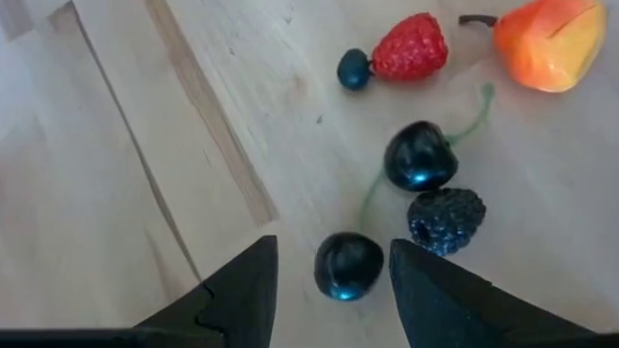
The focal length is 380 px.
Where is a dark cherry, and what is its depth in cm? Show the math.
Pixel: (349, 266)
Edge pixels: (331, 298), (362, 235)
Span in pixels = √((362 - 331)² + (298 - 235)²) = 70 px
Physical span ≈ 2.4 cm
Distance = focal length · physical span / span in pixels = 380 · 2.4 / 70 = 13.0 cm
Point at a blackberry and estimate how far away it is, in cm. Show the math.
Pixel: (447, 220)
Edge pixels: (414, 200), (474, 234)
Span in pixels = √((474 - 414)² + (234 - 200)²) = 69 px
Physical span ≈ 2.3 cm
Distance = focal length · physical span / span in pixels = 380 · 2.3 / 69 = 12.7 cm
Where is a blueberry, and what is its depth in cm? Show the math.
Pixel: (354, 68)
Edge pixels: (345, 88), (363, 52)
Span in pixels = √((363 - 345)² + (88 - 52)²) = 40 px
Physical span ≈ 1.5 cm
Distance = focal length · physical span / span in pixels = 380 · 1.5 / 40 = 14.2 cm
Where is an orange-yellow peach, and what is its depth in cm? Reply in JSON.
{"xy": [552, 41], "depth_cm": 11.8}
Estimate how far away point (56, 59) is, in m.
0.191
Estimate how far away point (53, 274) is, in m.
0.176
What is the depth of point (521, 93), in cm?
14.1
